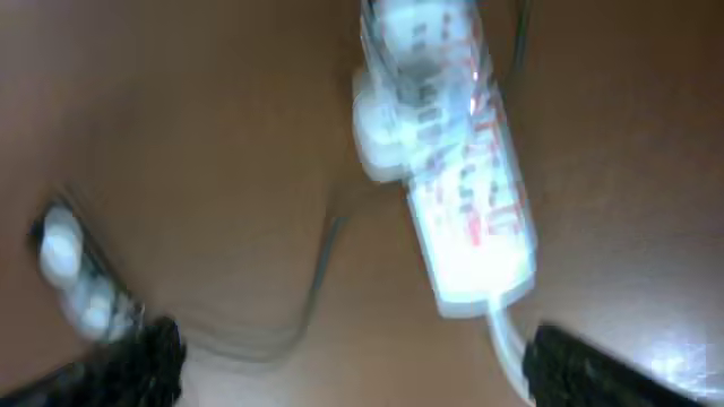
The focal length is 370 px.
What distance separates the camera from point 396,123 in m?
0.209

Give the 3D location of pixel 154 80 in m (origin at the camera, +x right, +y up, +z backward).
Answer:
(-0.181, 0.108, -0.323)

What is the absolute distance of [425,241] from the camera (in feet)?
0.815

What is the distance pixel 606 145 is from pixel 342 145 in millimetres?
178

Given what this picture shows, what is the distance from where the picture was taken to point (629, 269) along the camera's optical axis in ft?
0.775

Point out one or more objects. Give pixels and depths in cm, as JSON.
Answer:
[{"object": "strip", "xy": [470, 170], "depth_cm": 23.2}]

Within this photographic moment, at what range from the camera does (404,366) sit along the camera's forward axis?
29.1 cm

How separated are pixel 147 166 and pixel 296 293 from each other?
183 millimetres

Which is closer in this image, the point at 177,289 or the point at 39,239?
the point at 177,289

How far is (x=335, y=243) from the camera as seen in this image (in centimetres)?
29.4

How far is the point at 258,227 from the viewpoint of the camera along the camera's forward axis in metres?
0.312

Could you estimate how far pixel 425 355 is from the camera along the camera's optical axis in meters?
0.285

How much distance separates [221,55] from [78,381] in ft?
0.953

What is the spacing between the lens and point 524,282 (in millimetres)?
255

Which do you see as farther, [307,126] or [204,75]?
[204,75]

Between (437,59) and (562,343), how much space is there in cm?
18.8

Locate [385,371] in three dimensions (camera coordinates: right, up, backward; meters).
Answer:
(0.021, -0.137, -0.296)

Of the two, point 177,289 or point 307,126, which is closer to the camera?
point 307,126
